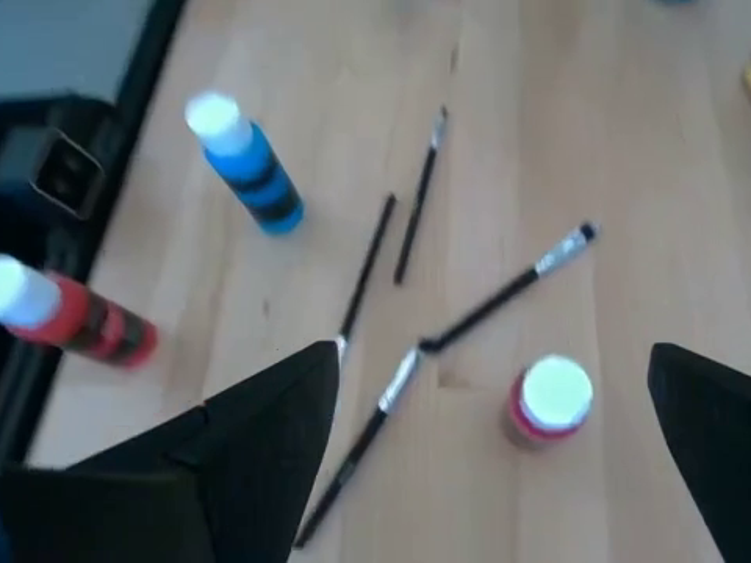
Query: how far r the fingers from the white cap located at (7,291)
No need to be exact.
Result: Distance is 24 centimeters.
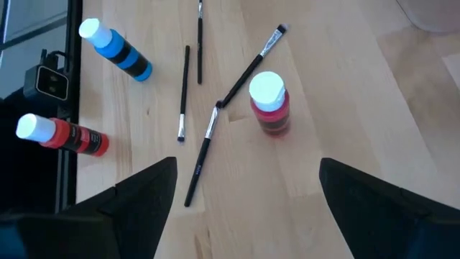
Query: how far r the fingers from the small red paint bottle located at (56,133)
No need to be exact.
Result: Distance is 25 centimeters.
